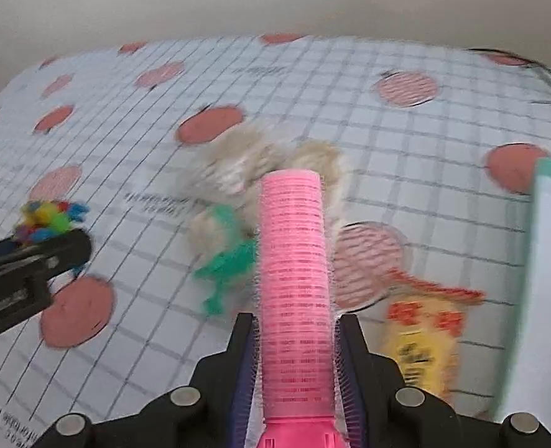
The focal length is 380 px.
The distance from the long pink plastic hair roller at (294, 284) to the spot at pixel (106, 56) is 66 cm.
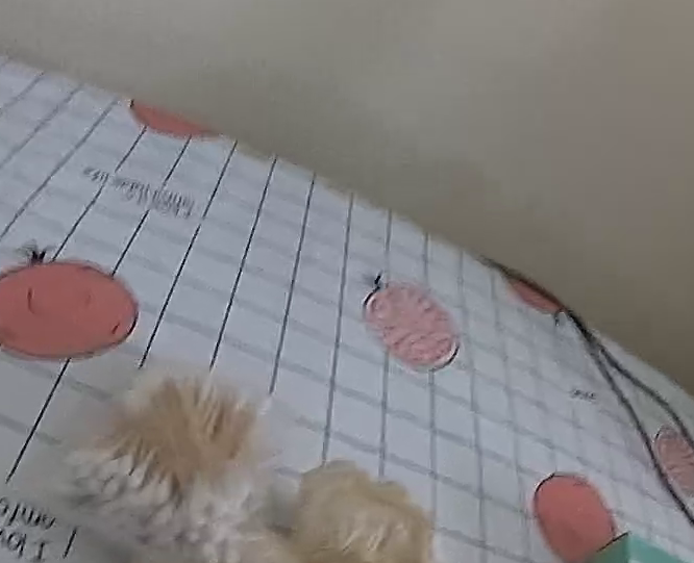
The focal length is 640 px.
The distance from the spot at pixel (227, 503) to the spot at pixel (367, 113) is 38 cm.
